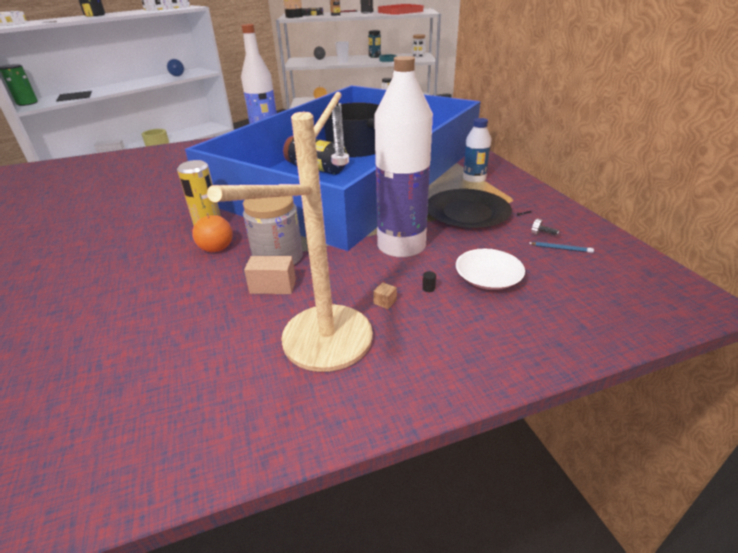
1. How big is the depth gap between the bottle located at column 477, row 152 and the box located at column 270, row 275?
11.8 inches
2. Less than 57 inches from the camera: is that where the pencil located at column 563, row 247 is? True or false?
True
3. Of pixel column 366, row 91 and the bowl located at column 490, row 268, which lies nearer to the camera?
The bowl located at column 490, row 268
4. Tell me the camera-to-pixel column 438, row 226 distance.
34.2 inches
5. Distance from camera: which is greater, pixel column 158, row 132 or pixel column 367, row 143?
Pixel column 158, row 132
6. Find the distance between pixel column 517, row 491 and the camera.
53.9 inches
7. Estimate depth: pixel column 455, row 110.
46.3 inches
